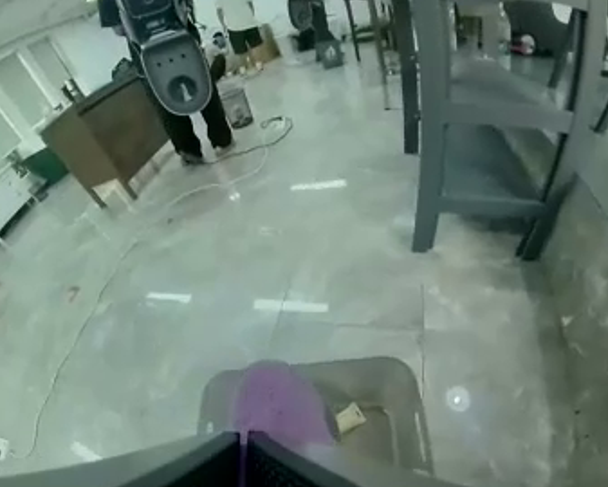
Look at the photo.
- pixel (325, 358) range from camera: 0.69 metres.
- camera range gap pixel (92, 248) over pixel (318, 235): 0.40 metres.
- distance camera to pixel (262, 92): 2.78 metres.
